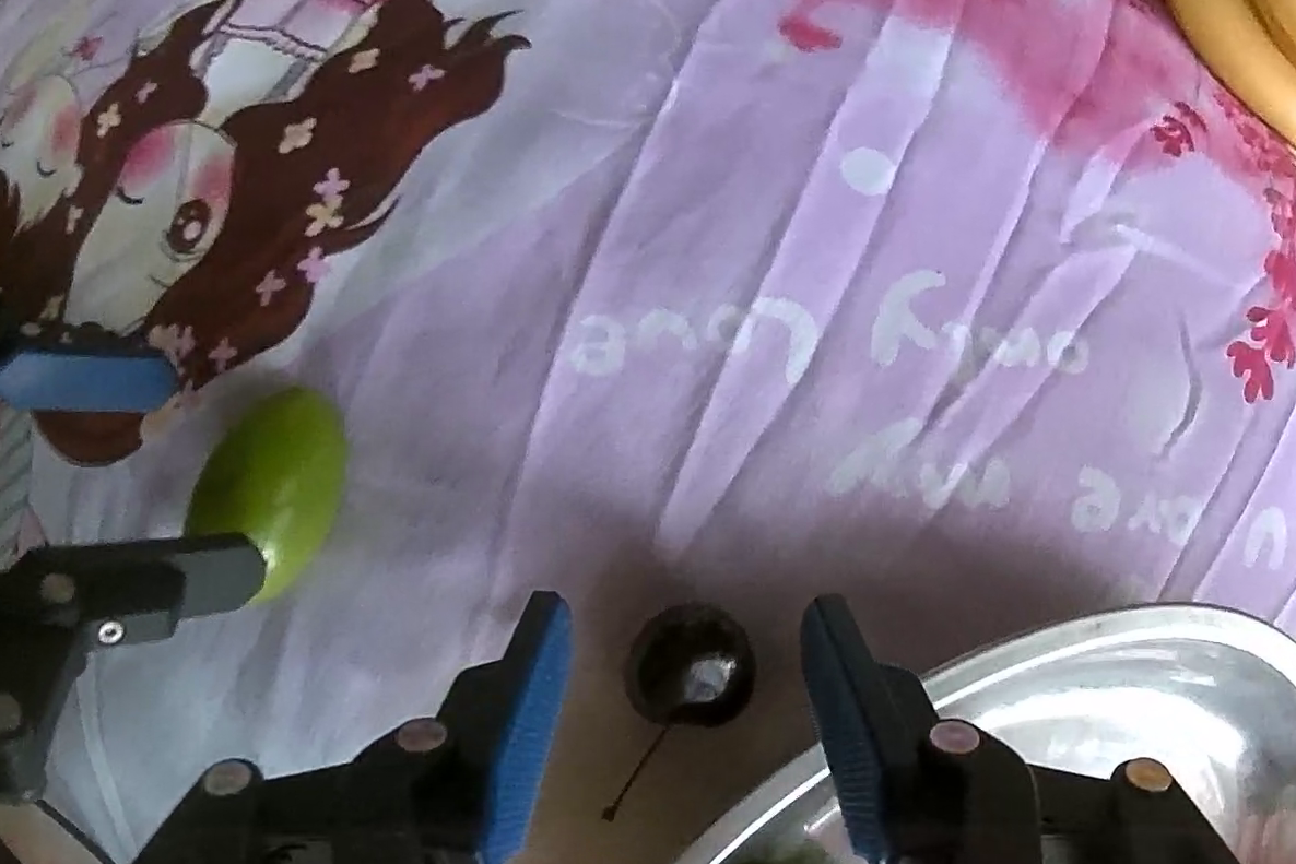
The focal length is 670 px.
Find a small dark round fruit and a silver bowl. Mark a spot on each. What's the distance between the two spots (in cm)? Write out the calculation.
Small dark round fruit: at (690, 662), depth ~ 13.1 cm
Silver bowl: at (1157, 646), depth ~ 11.8 cm
Gap in the image plane ~ 10.6 cm
Depth gap = 13.1 - 11.8 = 1.3 cm
Straight-line distance = sqrt(gap in the image plane**2 + depth gap**2) = sqrt(10.6**2 + 1.3**2) = 10.7 cm
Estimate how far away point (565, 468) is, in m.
0.152
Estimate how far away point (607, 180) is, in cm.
16.0
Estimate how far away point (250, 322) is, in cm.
16.3
